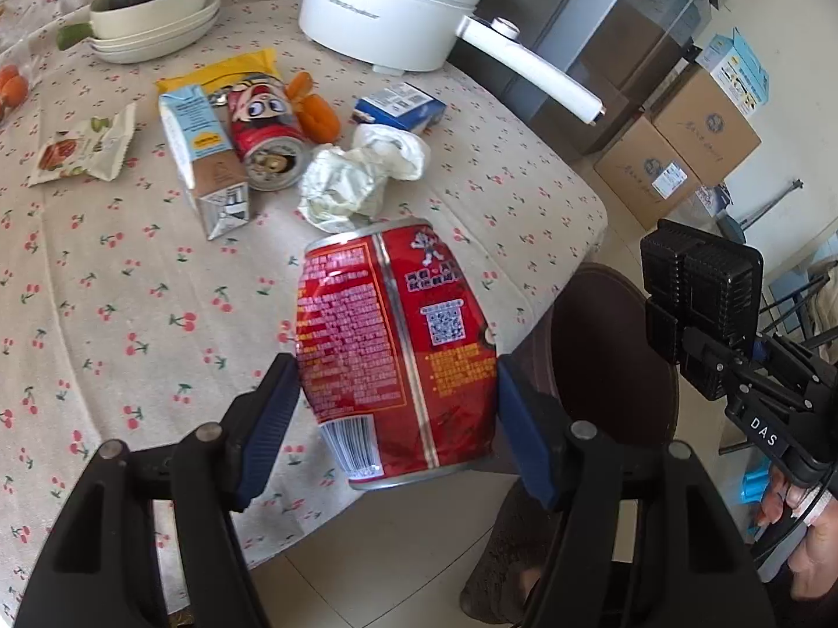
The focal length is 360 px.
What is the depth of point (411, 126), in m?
0.307
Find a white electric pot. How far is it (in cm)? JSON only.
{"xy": [393, 4], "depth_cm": 31.4}
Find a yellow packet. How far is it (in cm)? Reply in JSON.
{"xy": [235, 71], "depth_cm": 27.1}
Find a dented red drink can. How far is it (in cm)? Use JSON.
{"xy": [396, 353], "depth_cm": 10.1}
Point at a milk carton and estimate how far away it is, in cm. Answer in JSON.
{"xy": [203, 155], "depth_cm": 19.2}
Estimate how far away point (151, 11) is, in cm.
23.1
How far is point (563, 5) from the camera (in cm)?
40.4
